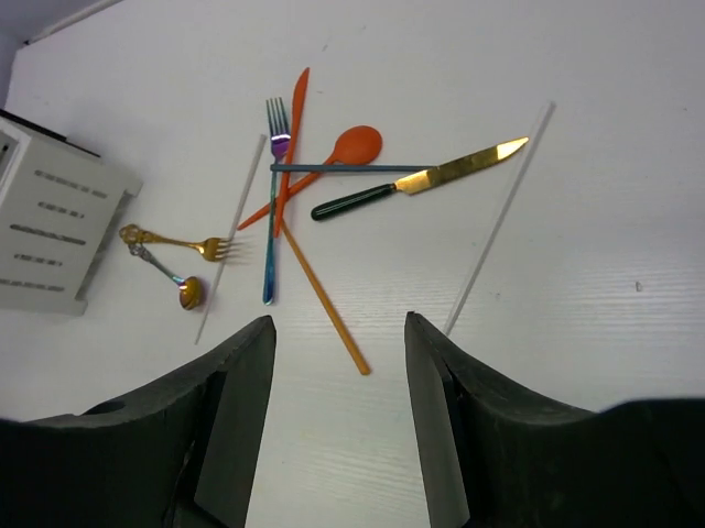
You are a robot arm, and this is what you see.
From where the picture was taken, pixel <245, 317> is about 43 centimeters away.
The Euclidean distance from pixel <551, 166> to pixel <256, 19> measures 39 centimeters.
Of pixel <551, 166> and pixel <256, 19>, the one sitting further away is pixel <256, 19>.
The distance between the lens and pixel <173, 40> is 57 centimeters.
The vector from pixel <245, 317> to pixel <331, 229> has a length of 12 centimeters.
